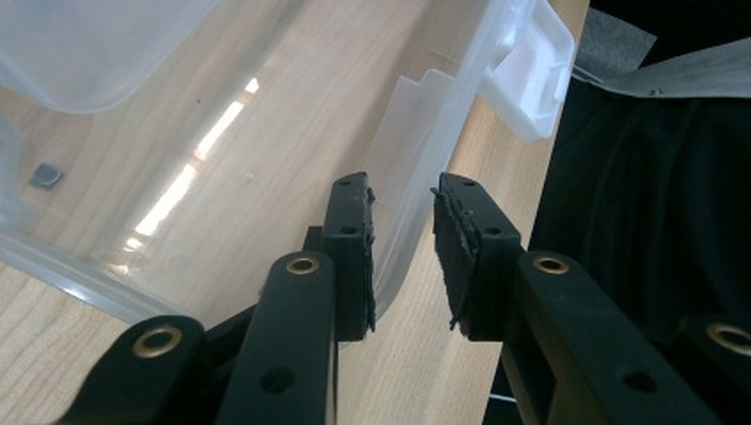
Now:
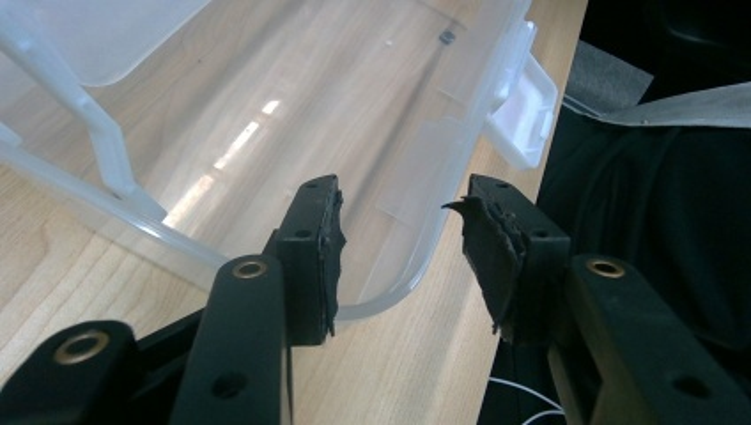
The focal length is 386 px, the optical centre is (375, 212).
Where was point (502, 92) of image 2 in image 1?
[506, 39]
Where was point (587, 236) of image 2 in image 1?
[603, 218]
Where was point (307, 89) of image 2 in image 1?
[273, 51]
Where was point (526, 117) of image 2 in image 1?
[536, 76]
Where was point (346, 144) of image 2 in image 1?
[319, 115]
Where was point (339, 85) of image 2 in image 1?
[311, 46]
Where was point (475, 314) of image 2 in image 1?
hidden
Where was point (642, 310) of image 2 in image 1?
on the gripper
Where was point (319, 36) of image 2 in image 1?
out of view
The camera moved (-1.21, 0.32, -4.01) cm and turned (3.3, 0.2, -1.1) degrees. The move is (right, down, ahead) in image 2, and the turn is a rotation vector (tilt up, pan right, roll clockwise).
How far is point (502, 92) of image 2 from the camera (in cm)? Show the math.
Match in image 1: (506, 39)
Lens distortion: small
Without the rotation = (506, 39) rotated by (-3.3, -0.2, 1.1) degrees = (504, 68)
Disparity in y = 68 - 92 = -24 px
Pixels from centre = 68 - 212 = -144 px
Depth = (focal length * move down - pixels from centre * move ahead) / disparity = (386 * 0.32 - (-144) * (-4.01)) / (-24) = (123.52 - 577.44) / (-24) = -453.92 / (-24) = 18.9 cm
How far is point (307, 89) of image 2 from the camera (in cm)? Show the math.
Match in image 1: (273, 51)
Lens distortion: small
Without the rotation = (273, 51) rotated by (-3.3, -0.2, 1.1) degrees = (277, 75)
Disparity in x = 277 - 307 = -30 px
Pixels from centre = 277 - 375 = -98 px
Depth = (focal length * move right - pixels from centre * move ahead) / disparity = (386 * (-1.21) - (-98) * (-4.01)) / (-30) = (-467.06 - 392.98) / (-30) = -860.04 / (-30) = 28.7 cm
